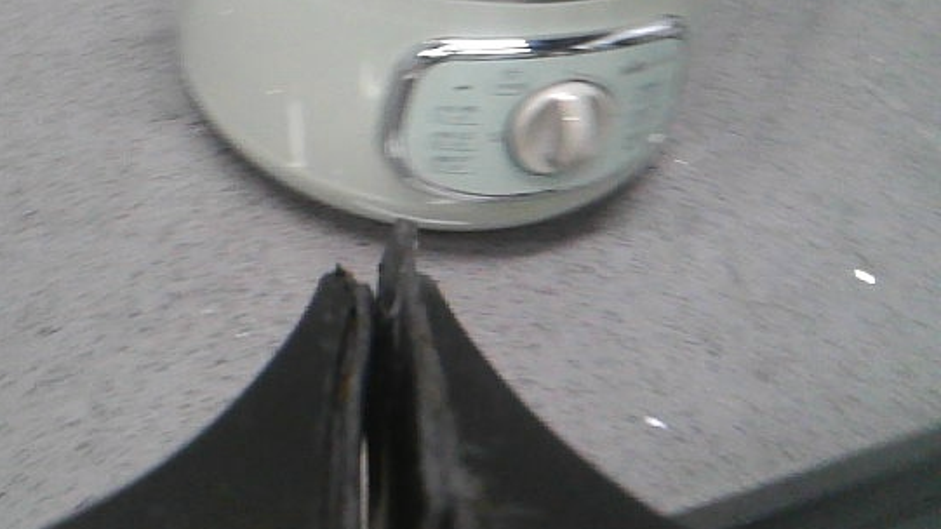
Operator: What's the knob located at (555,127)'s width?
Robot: 4.0 cm.
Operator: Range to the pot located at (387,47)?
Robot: 29.5 cm.
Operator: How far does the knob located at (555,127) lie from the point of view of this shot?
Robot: 30.5 cm.
